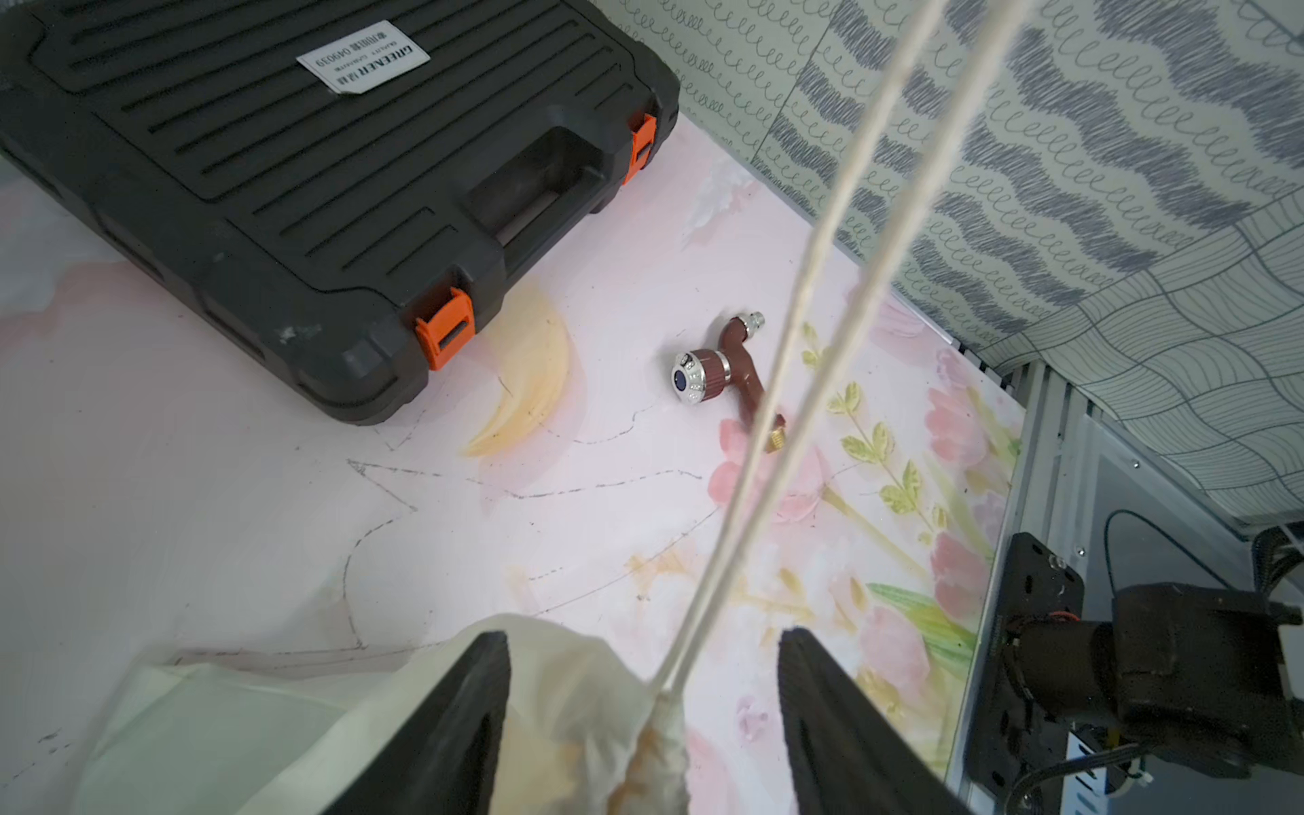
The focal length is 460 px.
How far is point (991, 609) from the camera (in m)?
0.383
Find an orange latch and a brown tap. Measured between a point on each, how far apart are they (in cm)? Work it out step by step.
Orange latch: pixel (450, 329), depth: about 27.8 cm
Brown tap: pixel (708, 369), depth: about 34.0 cm
Gap in the image plane: about 16.7 cm
Depth gap = 34.0 - 27.8 = 6.2 cm
Distance = sqrt(gap in the image plane^2 + depth gap^2) = sqrt(16.7^2 + 6.2^2) = 17.8 cm
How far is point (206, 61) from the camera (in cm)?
26.4
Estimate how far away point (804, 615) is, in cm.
33.4
